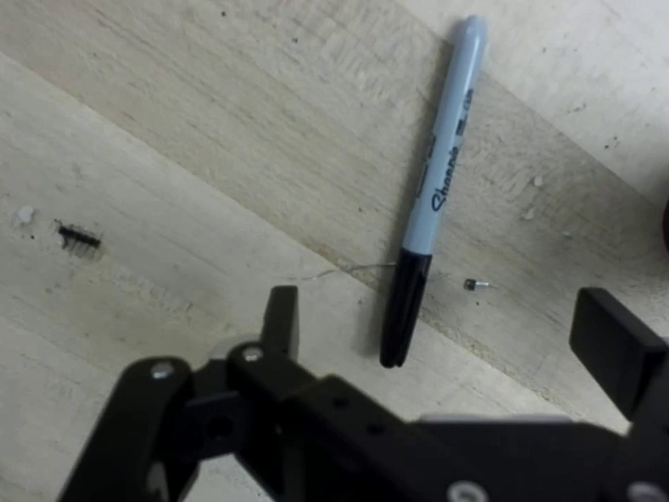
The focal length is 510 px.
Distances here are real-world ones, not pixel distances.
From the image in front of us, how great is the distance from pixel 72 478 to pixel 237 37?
0.153m

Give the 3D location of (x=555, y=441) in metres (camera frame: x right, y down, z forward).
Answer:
(0.039, 0.034, 0.090)

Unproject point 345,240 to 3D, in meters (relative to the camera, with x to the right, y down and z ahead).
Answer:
(0.005, -0.004, 0.206)

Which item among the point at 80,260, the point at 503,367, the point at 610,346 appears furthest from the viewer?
the point at 503,367

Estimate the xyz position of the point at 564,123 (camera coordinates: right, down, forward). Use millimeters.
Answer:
(89, -49, 197)

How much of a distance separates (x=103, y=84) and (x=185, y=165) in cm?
4.0

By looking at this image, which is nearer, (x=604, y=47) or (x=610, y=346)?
(x=610, y=346)

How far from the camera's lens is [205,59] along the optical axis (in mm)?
185

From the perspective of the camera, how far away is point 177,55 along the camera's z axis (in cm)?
18.5

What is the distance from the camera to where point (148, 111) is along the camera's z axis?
0.189 m

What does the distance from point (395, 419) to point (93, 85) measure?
164mm

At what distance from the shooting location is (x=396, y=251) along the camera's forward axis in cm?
20.8

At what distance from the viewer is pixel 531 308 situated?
0.218 meters

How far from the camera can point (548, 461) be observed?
86mm

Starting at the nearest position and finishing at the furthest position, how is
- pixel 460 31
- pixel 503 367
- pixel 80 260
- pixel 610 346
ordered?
pixel 610 346, pixel 460 31, pixel 80 260, pixel 503 367

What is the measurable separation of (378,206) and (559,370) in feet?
0.373

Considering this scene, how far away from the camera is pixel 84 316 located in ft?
0.686

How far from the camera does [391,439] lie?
8.2 centimetres

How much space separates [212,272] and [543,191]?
13.6 cm

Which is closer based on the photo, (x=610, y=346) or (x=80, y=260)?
(x=610, y=346)

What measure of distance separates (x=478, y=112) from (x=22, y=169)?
17.3cm

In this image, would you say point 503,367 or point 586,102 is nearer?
point 586,102

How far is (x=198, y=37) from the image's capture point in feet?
0.602
